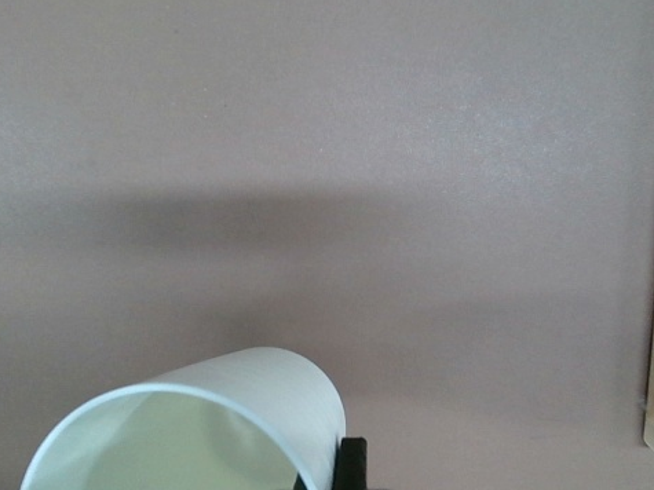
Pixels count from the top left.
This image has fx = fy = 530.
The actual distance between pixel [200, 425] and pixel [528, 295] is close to 0.175 metres.
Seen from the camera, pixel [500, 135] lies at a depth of 0.266 metres.
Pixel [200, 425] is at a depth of 0.205 metres.
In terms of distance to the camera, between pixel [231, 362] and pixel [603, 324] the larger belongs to pixel [603, 324].
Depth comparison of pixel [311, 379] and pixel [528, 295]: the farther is pixel [528, 295].
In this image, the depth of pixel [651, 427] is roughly 0.269 metres.
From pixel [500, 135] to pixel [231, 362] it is 0.174 metres.
